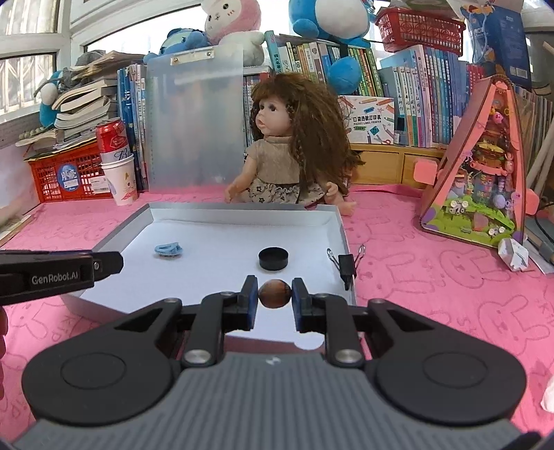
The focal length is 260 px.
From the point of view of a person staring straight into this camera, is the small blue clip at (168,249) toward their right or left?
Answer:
right
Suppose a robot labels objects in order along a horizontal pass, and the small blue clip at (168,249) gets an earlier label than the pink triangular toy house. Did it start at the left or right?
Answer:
left
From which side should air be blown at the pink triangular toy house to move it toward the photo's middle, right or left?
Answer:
right
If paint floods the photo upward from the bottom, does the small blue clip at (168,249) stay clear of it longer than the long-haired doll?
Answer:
no
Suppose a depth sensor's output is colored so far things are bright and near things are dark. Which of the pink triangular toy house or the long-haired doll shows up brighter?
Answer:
the long-haired doll
